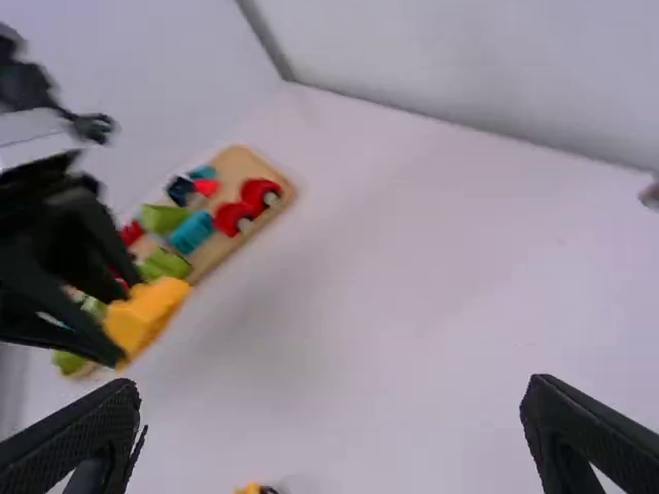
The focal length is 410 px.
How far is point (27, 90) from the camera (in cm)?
23.1
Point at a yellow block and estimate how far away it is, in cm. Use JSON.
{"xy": [134, 323], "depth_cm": 19.6}
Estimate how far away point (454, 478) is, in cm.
24.4
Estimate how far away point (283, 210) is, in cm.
52.6
